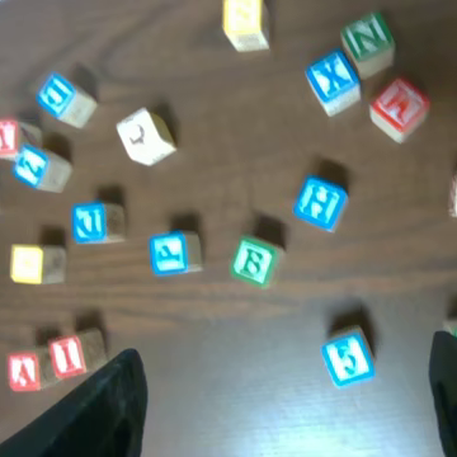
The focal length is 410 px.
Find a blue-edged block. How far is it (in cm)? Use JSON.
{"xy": [323, 196], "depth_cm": 30.0}
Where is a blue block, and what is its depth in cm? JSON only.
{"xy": [331, 75], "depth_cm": 30.4}
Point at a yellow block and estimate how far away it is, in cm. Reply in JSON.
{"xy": [27, 254], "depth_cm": 35.5}
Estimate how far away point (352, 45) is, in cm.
30.2
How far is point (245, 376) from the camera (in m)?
0.337
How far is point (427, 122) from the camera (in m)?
0.317
